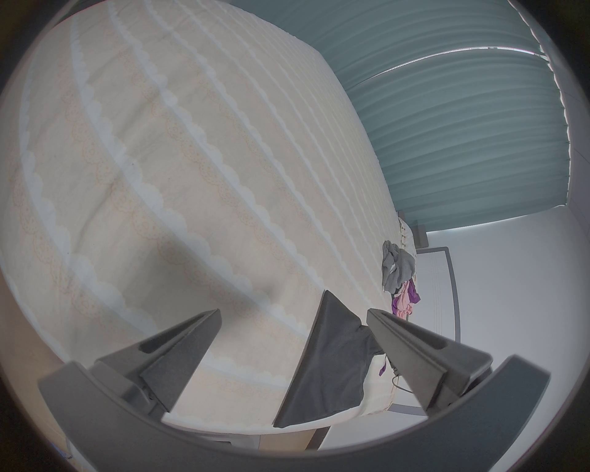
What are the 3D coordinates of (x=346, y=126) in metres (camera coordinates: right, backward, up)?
(0.208, -0.550, 0.443)

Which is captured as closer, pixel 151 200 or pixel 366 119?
pixel 151 200

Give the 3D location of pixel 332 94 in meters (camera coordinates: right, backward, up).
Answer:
(0.170, -0.555, 0.634)

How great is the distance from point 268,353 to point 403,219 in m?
1.921

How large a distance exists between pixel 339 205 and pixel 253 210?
0.228 metres

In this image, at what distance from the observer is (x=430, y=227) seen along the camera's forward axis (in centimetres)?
153.8

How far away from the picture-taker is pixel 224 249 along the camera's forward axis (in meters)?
0.145

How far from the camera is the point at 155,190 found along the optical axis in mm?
102

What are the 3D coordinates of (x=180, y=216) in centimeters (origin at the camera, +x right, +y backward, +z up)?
(-9.6, -11.7, 1.7)

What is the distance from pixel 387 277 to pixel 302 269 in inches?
18.93

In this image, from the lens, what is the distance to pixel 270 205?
195 millimetres

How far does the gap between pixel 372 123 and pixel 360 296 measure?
1.486 m

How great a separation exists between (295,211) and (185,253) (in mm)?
153

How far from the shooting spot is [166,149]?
4.28 inches

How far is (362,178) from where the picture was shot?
21.46 inches

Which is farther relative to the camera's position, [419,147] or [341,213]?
[419,147]

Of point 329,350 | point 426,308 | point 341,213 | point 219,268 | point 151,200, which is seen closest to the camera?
point 151,200

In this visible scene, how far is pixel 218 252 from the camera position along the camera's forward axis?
0.459 ft

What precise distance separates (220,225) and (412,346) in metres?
0.163

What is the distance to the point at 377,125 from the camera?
113.6 centimetres

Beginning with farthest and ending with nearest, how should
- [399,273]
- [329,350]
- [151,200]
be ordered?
1. [399,273]
2. [329,350]
3. [151,200]

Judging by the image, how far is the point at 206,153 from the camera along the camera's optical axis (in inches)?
5.46

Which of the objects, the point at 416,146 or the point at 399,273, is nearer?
the point at 399,273
